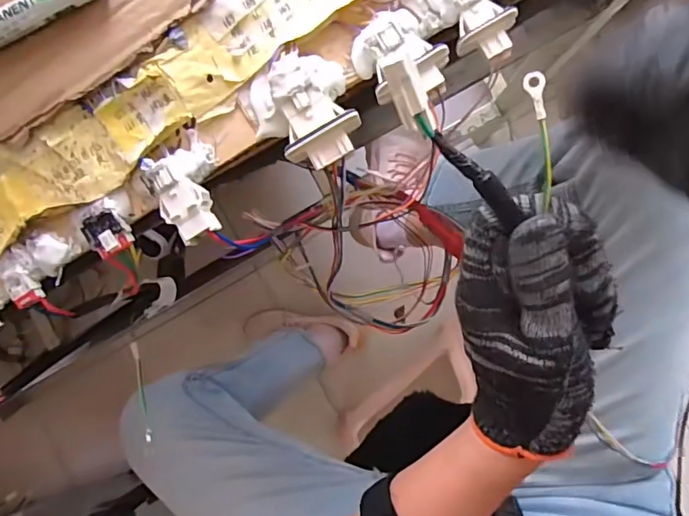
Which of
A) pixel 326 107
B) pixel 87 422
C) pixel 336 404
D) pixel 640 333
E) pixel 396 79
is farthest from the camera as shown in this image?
pixel 87 422

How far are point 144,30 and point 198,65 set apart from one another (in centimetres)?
3.5

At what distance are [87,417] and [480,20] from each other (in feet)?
4.187

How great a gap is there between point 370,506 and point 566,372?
0.150 m

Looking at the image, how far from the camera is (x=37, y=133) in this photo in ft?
0.944

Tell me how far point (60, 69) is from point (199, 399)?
18.56 inches

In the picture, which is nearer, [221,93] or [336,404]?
[221,93]

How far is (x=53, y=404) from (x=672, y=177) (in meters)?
1.281

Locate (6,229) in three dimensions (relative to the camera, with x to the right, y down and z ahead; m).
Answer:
(-0.196, -0.017, 0.291)

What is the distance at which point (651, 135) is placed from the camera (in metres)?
0.215

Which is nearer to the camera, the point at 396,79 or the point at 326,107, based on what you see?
the point at 396,79

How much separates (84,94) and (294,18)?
0.411 feet

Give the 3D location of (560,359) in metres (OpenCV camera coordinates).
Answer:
(0.095, 0.044, 0.225)

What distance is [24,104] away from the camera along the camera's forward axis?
0.940 ft

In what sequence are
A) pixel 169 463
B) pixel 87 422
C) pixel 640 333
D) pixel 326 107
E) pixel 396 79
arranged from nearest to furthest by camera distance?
pixel 396 79 → pixel 326 107 → pixel 640 333 → pixel 169 463 → pixel 87 422

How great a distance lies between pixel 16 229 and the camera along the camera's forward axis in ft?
0.941

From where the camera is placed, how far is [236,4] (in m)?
0.277

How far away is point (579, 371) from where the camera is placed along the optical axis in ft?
0.761

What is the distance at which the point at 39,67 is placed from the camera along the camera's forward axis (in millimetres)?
288

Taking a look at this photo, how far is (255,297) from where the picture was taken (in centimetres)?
108.6

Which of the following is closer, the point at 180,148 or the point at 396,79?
the point at 396,79

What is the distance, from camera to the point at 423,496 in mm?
287

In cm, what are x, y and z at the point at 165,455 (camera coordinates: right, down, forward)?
(-21.6, 23.8, 60.9)
